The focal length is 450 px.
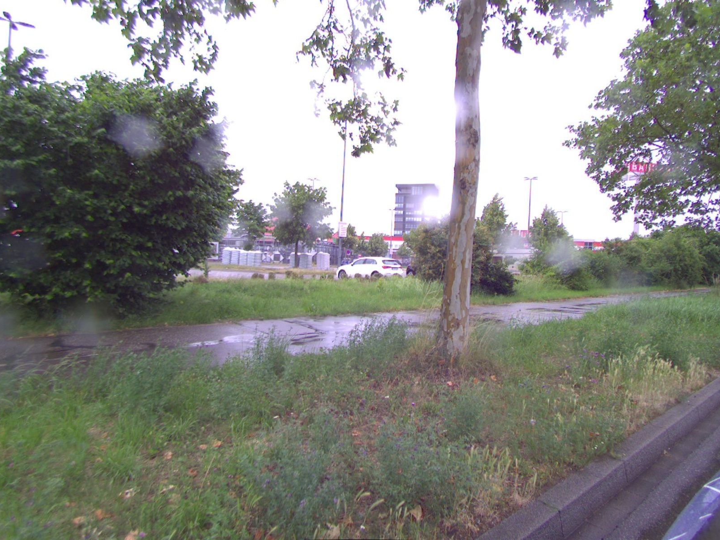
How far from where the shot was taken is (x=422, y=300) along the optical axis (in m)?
5.21

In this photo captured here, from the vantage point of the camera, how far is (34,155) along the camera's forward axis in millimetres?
7406

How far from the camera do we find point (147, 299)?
33.5 feet

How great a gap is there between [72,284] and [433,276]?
1294 centimetres

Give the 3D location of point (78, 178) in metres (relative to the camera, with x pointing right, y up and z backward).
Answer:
(-6.22, 1.93, -9.84)

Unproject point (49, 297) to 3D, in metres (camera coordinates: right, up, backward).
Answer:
(-6.61, -0.57, -9.52)

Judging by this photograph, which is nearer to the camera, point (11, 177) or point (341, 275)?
point (11, 177)

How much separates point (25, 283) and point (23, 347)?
1785 mm

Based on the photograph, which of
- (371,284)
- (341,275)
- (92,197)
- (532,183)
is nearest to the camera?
(92,197)

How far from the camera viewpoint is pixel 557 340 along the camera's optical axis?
776 centimetres

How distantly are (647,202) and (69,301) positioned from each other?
57.3ft

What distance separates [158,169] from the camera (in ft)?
27.1

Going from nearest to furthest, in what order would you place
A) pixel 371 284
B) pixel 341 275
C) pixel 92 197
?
pixel 92 197 < pixel 371 284 < pixel 341 275

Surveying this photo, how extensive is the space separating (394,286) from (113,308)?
370 inches

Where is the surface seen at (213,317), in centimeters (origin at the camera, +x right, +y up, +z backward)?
(-321, -100, -983)

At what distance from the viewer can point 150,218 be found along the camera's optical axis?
27.3 feet

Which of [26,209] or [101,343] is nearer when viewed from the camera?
[101,343]

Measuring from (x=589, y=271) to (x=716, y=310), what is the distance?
44.8ft

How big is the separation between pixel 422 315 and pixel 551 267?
1986 centimetres

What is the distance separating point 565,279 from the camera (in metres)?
23.6

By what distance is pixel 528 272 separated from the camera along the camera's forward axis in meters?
24.5

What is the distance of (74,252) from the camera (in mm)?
8240

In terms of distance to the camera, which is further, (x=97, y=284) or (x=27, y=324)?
(x=97, y=284)
